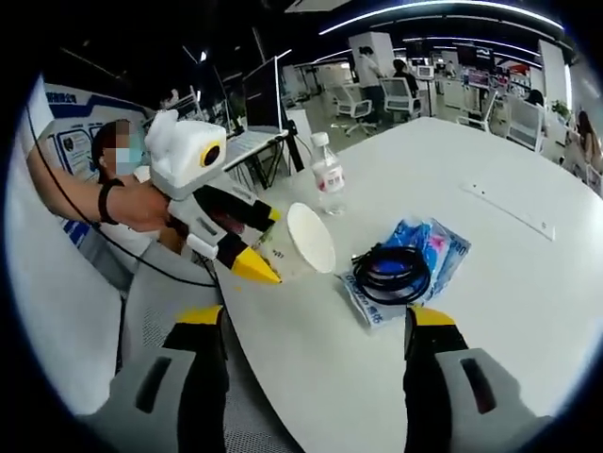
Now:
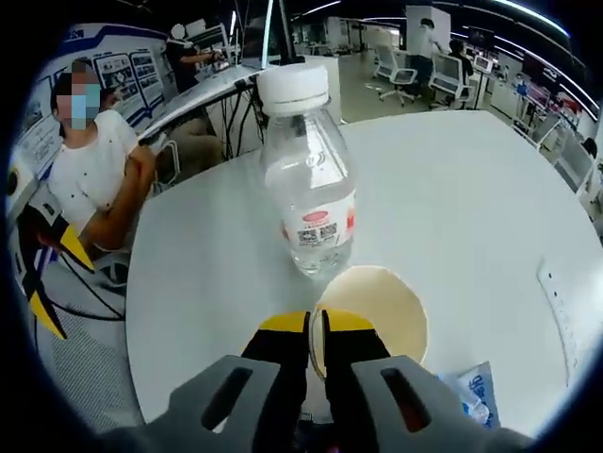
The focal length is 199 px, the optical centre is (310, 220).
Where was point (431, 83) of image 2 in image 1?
[387, 107]
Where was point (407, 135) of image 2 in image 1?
[364, 153]
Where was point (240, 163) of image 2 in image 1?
[274, 188]
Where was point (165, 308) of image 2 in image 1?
hidden
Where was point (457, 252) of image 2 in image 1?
[399, 190]
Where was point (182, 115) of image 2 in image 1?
[240, 161]
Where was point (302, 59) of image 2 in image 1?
[292, 122]
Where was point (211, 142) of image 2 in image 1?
hidden
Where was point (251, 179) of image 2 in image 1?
[286, 193]
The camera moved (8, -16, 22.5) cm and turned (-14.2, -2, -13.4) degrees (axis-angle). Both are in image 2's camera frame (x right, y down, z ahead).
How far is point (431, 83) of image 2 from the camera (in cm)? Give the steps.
Match in image 1: (387, 107)
Lens distortion: too large to triangulate
Depth by eye ~ 178.7 cm
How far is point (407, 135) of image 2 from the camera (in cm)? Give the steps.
Match in image 1: (364, 153)
Lens distortion: too large to triangulate
Depth by eye ~ 34.3 cm
